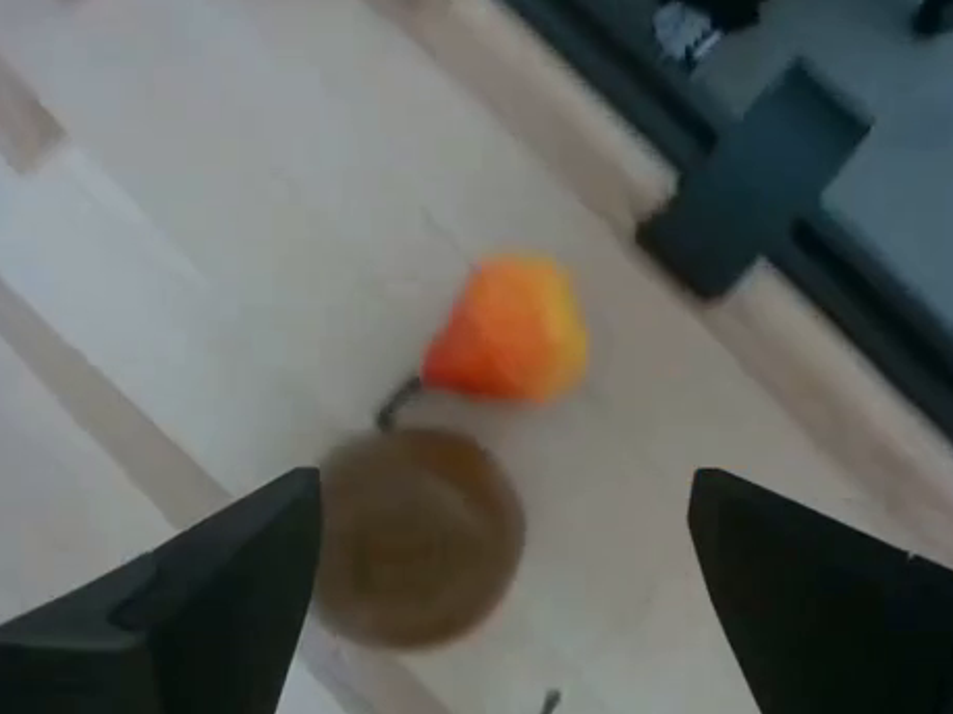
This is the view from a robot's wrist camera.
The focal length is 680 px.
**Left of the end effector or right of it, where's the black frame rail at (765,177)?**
For the black frame rail at (765,177), it's right.

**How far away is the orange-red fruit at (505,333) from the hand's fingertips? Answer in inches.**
Around 1.3 inches to the orange-red fruit at (505,333).

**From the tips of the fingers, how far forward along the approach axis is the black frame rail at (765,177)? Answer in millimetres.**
61 millimetres more.

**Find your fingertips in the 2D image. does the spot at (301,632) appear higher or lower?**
The spot at (301,632) is lower in the 2D image.

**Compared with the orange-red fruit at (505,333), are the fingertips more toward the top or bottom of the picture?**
The fingertips are nearer the bottom of the picture than the orange-red fruit at (505,333).

